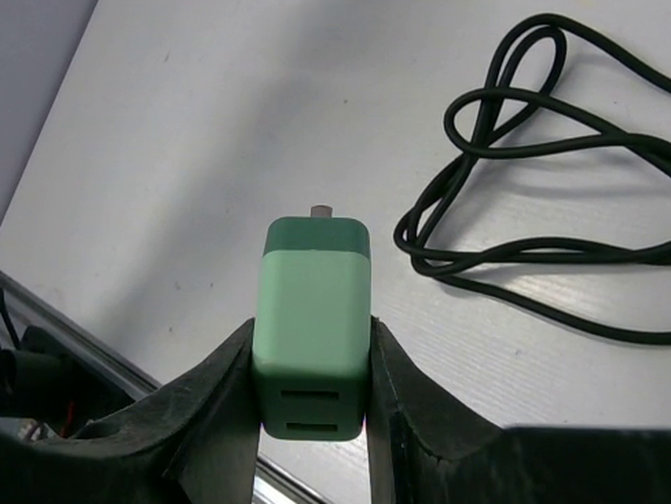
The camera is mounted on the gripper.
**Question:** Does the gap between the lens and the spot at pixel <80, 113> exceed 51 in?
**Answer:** No

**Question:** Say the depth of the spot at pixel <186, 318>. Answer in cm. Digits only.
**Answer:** 48.1

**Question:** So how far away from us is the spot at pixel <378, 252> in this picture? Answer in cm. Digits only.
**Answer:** 39.0

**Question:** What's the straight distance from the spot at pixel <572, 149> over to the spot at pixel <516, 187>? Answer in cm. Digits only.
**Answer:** 6.2

